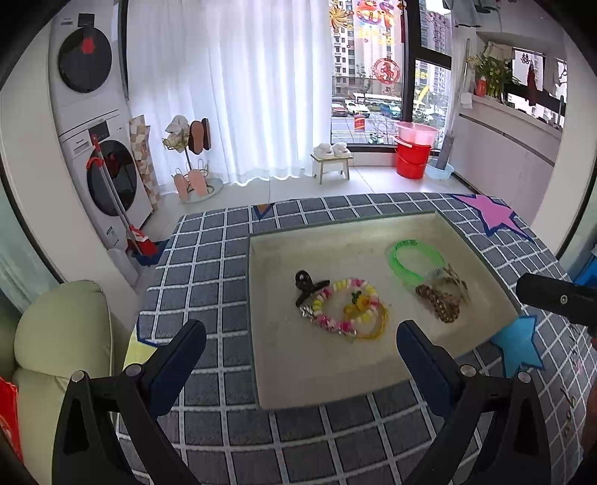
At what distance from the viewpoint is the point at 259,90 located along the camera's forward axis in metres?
1.304

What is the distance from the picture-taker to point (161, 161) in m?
1.519

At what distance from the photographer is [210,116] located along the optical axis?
4.577 feet

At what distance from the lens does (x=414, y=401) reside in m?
0.156

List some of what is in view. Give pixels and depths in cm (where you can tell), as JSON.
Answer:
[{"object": "cream tray", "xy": [269, 373], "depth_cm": 18.2}, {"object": "green bangle", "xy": [416, 257]}]

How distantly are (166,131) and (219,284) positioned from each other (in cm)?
158.3

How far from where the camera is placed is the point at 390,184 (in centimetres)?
164.5

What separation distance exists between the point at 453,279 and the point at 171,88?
197.4 centimetres

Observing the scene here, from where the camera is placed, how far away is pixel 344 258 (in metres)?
0.288

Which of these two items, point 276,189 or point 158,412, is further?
point 276,189

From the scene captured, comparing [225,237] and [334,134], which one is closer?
[225,237]

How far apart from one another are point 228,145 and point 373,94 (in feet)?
4.186

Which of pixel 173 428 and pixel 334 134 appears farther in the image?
pixel 334 134

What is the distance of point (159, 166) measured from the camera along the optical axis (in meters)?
1.535

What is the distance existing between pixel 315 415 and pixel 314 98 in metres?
1.769

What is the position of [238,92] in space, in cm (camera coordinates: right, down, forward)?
(-44.3, -115.4, 129.3)

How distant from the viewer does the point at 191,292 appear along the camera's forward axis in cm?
26.1

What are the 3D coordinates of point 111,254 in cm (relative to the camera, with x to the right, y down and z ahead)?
(-90.1, 0.0, 81.9)
